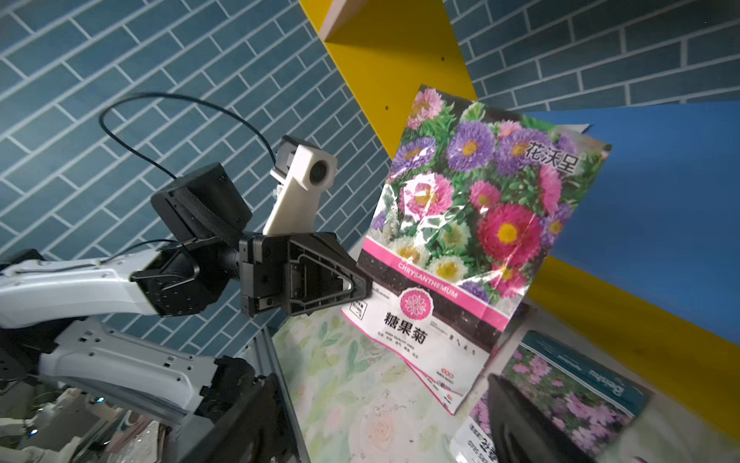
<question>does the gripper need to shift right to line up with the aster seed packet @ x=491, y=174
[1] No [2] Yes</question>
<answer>2</answer>
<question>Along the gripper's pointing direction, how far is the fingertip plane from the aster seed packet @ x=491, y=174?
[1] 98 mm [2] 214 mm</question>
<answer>1</answer>
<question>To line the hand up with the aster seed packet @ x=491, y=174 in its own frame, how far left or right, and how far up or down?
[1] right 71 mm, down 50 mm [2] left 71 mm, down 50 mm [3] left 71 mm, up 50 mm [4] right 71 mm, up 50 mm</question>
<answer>4</answer>
